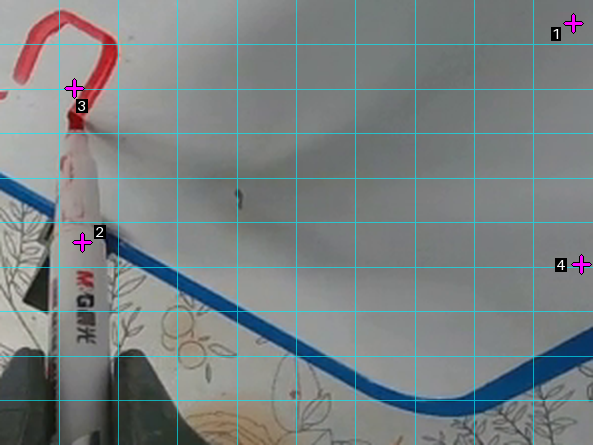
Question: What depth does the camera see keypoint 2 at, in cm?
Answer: 14.2

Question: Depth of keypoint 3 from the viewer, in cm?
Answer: 17.1

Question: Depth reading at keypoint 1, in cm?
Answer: 12.8

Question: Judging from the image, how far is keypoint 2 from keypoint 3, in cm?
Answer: 4.3

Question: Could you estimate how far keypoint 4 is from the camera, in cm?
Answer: 16.3

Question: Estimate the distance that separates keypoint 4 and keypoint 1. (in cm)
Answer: 5.0

